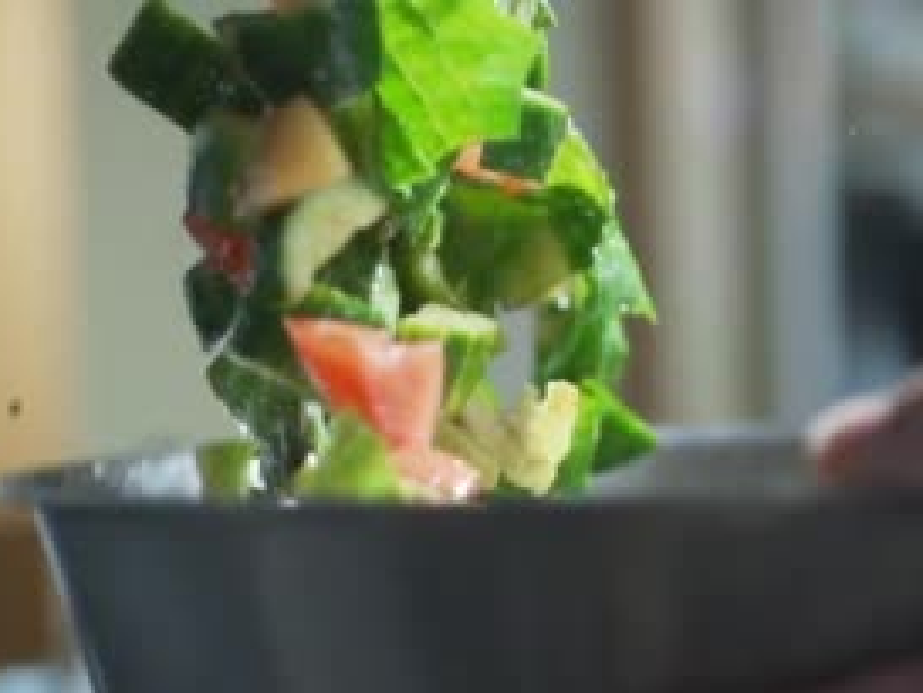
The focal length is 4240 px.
How far into the scene is the tomato slice at (376, 376), counting from the camera? I need it in m. -> ~0.691 m
How distant is pixel (759, 610) from the chopped lettuce at (593, 319)? I need it in m. -> ~0.142 m
From the camera, how far is the chopped lettuce at (593, 319)? I need it in m. -> ~0.745 m
How far does the camera sit from pixel (475, 657)? I need it in m. -> ~0.626 m
